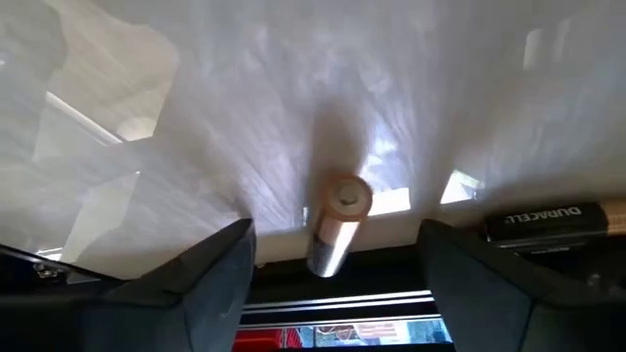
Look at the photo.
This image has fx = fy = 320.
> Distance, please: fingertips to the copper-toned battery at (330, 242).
I'd put it at 0.011 m.
